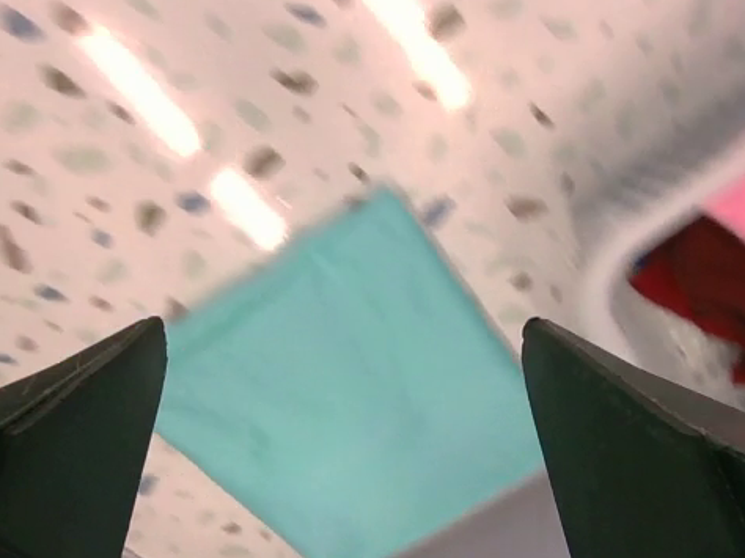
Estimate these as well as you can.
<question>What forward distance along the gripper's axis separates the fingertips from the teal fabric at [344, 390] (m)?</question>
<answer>0.112 metres</answer>
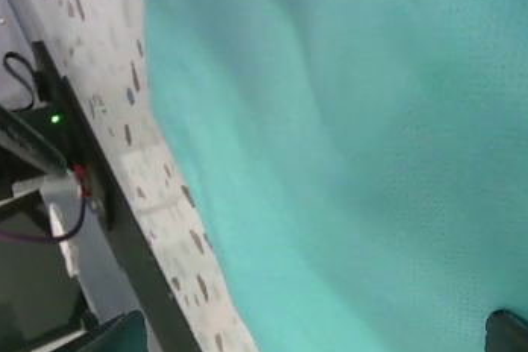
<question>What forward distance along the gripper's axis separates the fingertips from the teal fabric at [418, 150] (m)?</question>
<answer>0.030 metres</answer>
